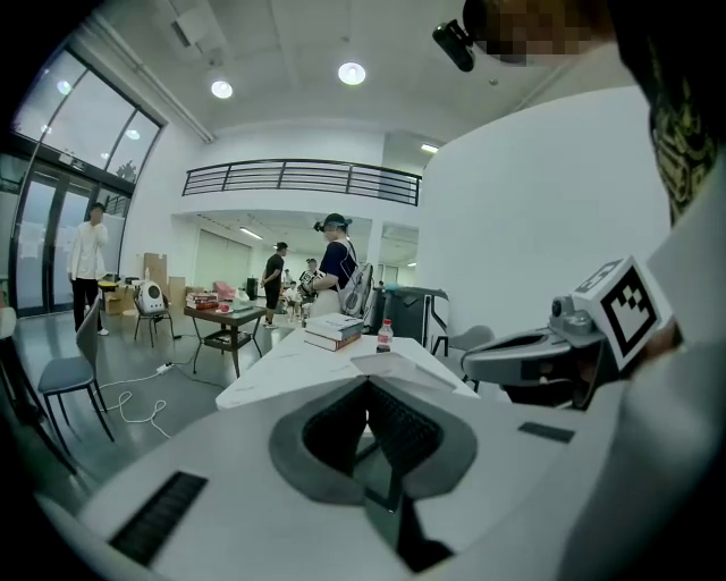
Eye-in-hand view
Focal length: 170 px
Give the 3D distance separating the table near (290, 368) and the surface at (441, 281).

Around 2.16 metres

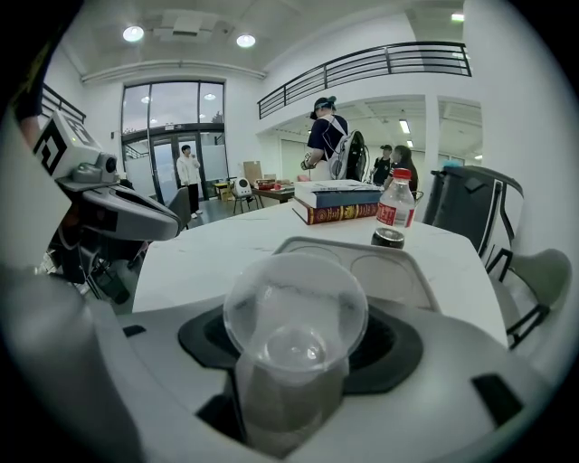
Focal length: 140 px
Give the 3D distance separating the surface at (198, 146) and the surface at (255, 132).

Around 2.22 metres

